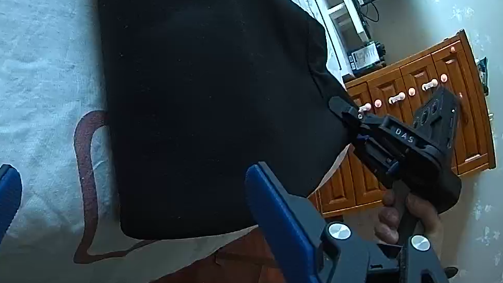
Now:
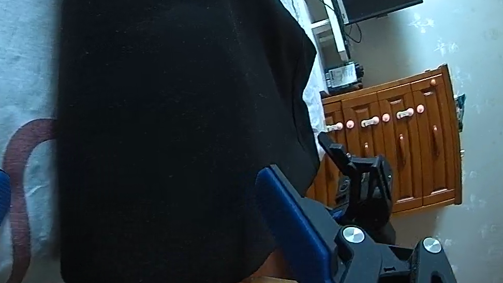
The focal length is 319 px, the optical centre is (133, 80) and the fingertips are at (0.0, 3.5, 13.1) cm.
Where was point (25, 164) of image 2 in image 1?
[90, 144]
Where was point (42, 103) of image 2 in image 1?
[95, 98]
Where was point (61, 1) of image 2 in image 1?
[97, 20]
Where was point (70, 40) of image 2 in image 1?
[108, 49]
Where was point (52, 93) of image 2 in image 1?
[102, 91]
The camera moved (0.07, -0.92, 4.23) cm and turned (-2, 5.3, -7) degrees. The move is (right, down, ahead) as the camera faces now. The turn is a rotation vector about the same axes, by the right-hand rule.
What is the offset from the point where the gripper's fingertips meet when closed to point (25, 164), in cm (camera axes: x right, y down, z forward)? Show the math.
Same point in image 1: (90, 144)
Lens distortion: too large to triangulate
Estimated depth ~ 11.7 cm
Right of the camera ~ -4.2 cm
Down from the camera ~ 3.3 cm
From the fingertips = (right, down, depth) - fingertips = (-4.2, 3.3, 11.7) - (0.0, 3.5, 13.1) = (-4.2, -0.2, -1.4) cm
Between the fingers? maybe
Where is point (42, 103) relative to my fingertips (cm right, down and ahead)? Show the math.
Same point in image 1: (95, 98)
Lens distortion: small
Corrected for the turn = (95, 98) rotated by (2, -5.3, 7) degrees = (64, 80)
Shift in y = 80 - 103 = -23 px
Pixels from centre = 80 - 80 = 0 px
Depth = (focal length * move down - pixels from centre * move ahead) / shift = (319 * (-0.92) - 0 * 4.23) / (-23) = (-293.48 - 0) / (-23) = -293.48 / (-23) = 12.8 cm
Right of the camera ~ -3.8 cm
Down from the camera ~ 0.9 cm
From the fingertips = (right, down, depth) - fingertips = (-3.8, 0.9, 12.8) - (0.0, 3.5, 13.1) = (-3.8, -2.6, -0.3) cm
Between the fingers? no
